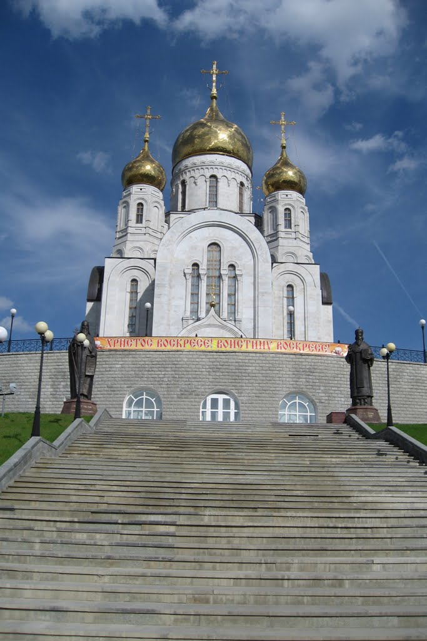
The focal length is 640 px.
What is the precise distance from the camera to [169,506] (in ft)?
33.3

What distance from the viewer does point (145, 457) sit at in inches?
503

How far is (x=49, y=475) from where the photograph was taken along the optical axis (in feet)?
37.1

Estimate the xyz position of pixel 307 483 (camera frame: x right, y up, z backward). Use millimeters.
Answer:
(1667, -2895, -11352)

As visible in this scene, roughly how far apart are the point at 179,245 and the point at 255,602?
24805mm

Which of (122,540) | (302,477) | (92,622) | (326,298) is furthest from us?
(326,298)

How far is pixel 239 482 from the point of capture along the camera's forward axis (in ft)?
36.9

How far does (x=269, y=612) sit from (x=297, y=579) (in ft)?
3.12

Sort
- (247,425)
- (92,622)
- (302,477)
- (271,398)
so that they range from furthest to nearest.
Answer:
1. (271,398)
2. (247,425)
3. (302,477)
4. (92,622)

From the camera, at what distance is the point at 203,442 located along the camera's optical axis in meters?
14.3

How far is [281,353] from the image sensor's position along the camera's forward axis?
78.8 feet

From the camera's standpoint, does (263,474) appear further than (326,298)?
No

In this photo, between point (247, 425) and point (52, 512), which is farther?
point (247, 425)

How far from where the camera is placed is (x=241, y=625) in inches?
293

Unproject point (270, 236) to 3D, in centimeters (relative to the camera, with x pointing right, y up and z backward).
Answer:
(310, 455, -3484)

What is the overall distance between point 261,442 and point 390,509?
15.3ft

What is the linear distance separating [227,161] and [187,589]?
99.2 ft

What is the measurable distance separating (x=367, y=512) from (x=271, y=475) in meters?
2.12

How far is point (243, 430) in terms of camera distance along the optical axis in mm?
16562

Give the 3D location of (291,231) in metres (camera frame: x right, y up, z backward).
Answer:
(4.23, 4.79, -34.59)

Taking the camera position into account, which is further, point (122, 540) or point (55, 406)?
point (55, 406)

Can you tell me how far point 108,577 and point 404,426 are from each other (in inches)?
438

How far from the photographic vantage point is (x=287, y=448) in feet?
46.0
